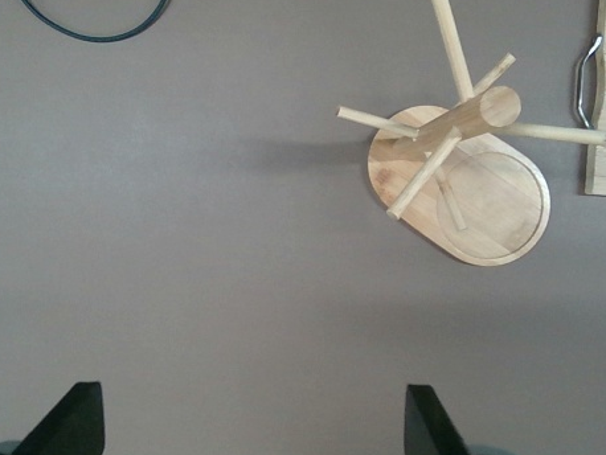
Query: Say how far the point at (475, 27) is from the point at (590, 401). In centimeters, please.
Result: 45.5 centimeters or so.
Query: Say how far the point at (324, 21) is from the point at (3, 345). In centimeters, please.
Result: 54.0 centimeters or so.
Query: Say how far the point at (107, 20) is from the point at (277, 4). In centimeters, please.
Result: 19.7 centimeters or so.
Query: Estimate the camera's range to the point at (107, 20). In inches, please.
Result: 22.8 inches or so.
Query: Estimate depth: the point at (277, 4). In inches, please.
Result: About 22.9 inches from the camera.
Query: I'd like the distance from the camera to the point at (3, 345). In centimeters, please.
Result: Roughly 60.2 centimeters.
